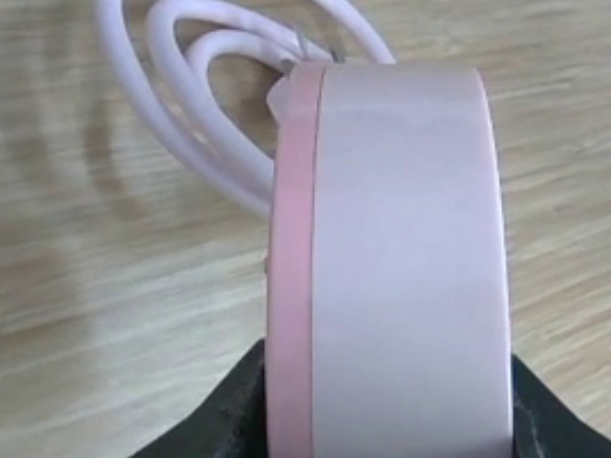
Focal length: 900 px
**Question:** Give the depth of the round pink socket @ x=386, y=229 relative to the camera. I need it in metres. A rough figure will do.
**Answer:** 0.10

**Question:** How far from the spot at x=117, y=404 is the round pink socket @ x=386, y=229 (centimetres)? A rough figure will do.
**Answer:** 18

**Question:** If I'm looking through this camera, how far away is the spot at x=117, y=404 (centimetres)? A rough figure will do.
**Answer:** 26

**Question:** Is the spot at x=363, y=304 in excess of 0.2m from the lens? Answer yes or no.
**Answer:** No.

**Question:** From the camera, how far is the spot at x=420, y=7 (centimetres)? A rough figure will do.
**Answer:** 33

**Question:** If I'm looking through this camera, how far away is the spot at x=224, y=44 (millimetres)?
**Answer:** 278

